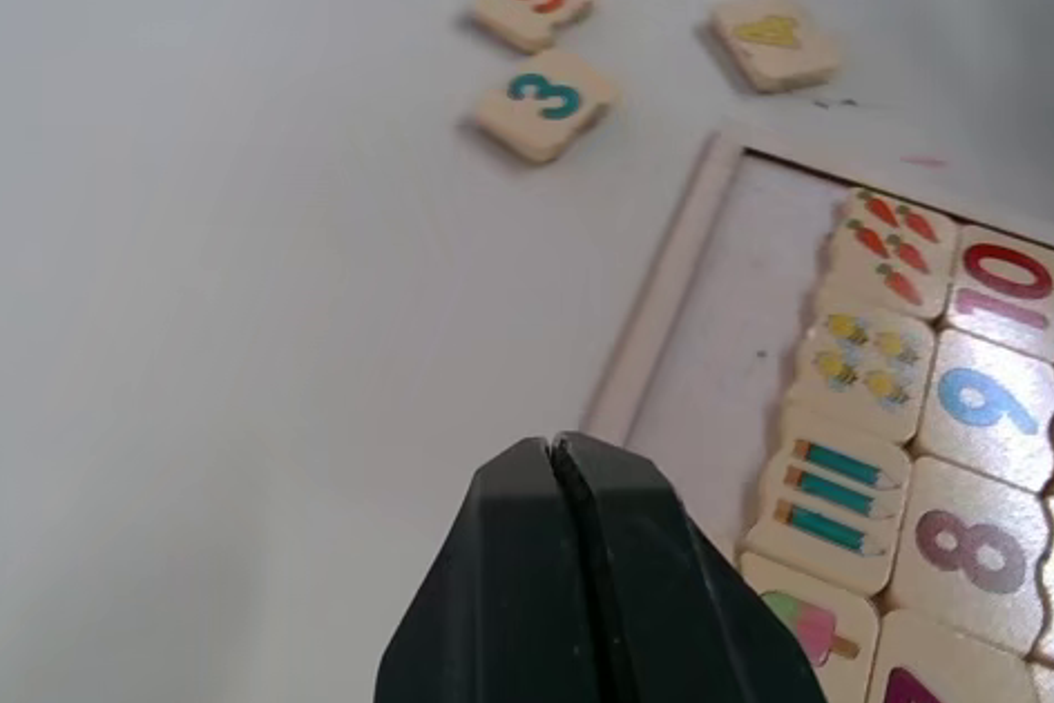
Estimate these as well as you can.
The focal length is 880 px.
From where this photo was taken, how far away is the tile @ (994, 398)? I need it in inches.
7.5 in
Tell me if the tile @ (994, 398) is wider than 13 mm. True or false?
True
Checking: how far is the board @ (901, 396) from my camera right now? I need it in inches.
7.5 in
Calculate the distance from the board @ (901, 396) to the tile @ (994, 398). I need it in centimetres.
2.1 cm
